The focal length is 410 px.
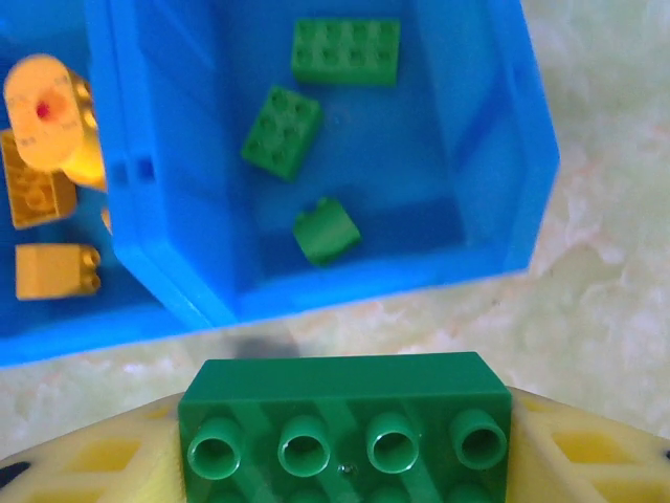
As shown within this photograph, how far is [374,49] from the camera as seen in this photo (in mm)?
239

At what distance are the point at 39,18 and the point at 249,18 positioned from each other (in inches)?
5.62

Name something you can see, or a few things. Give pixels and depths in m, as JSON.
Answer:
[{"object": "green brick", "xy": [345, 414], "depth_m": 0.072}]

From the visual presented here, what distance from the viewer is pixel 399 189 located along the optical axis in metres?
0.251

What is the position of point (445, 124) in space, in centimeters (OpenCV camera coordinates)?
(6.4, -7.6, 24.2)

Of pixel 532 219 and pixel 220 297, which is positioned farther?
pixel 220 297

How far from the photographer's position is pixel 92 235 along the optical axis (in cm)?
27.2

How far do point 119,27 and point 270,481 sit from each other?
0.172 metres

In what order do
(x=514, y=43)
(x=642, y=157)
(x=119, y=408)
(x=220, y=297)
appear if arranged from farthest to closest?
(x=119, y=408) > (x=642, y=157) > (x=220, y=297) > (x=514, y=43)

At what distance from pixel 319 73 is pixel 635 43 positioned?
19.2 cm

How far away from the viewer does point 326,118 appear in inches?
10.20

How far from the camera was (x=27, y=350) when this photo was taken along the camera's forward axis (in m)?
0.215

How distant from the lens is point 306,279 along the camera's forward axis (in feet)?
0.664

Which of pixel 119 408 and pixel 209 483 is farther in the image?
pixel 119 408

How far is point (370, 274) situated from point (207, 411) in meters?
0.132

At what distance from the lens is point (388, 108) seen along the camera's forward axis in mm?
255

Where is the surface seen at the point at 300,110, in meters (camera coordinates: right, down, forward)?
(-0.022, -0.084, 0.241)

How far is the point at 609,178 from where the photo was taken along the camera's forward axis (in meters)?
0.240
